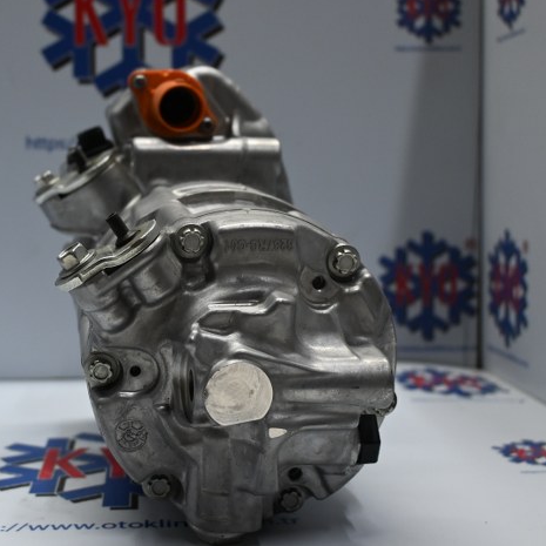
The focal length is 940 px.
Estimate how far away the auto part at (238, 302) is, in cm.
46.2
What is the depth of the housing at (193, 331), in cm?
46.2
